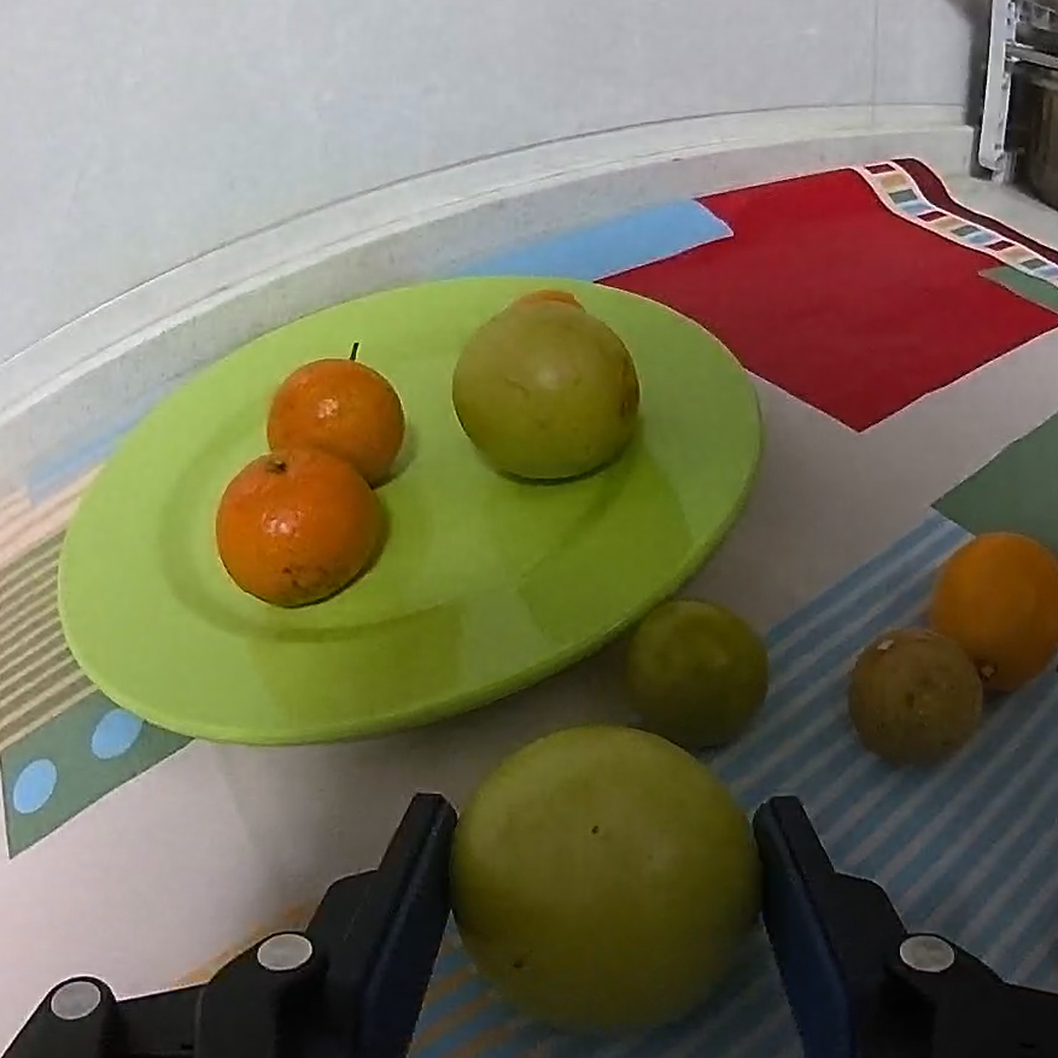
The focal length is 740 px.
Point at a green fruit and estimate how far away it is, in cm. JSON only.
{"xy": [602, 863], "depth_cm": 9.2}
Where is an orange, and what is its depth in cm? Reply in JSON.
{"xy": [998, 602], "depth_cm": 13.9}
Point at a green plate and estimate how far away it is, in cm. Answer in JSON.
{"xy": [495, 580], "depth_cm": 18.1}
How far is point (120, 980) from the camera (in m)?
0.119
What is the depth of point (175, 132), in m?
0.205
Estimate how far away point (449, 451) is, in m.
0.221
